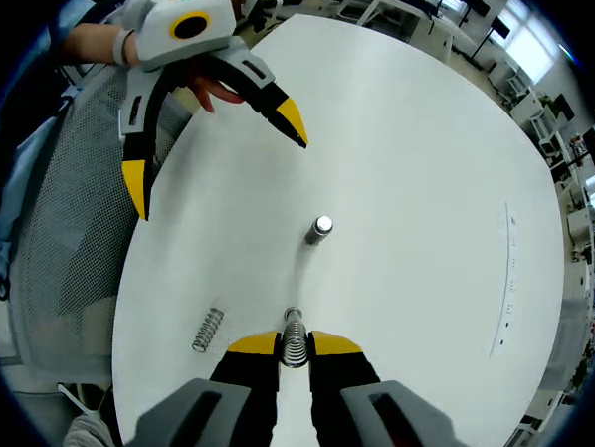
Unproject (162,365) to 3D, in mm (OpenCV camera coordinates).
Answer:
(-163, 169, 170)

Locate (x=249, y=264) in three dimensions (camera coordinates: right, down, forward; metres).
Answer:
(-0.050, 0.042, 0.211)

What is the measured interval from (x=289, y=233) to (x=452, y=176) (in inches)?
10.53

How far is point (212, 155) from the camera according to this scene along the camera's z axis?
0.789ft

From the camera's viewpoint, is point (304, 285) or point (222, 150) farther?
point (222, 150)

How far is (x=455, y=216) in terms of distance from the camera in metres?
0.24

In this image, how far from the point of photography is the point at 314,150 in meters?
0.25

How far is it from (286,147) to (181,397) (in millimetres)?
255

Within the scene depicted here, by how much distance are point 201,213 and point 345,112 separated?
238mm

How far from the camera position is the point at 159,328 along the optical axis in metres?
0.18

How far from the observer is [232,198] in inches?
8.95

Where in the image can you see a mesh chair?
(64, 238)

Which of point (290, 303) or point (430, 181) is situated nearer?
point (290, 303)

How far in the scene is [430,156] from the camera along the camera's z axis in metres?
0.26

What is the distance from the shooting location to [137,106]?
11.3 centimetres

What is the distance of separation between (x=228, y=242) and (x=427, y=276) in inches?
9.35

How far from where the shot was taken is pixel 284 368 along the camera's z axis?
0.18m

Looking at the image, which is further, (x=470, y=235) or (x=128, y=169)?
(x=470, y=235)
